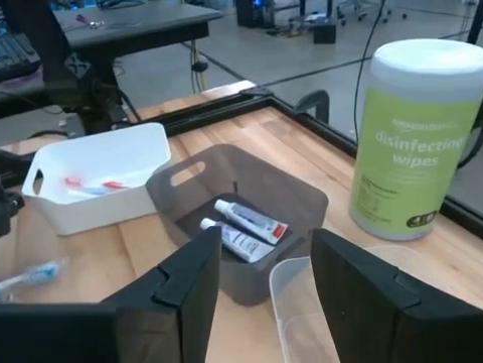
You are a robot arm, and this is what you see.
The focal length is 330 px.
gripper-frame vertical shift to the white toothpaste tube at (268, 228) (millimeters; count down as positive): 148
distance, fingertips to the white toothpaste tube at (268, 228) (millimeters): 319
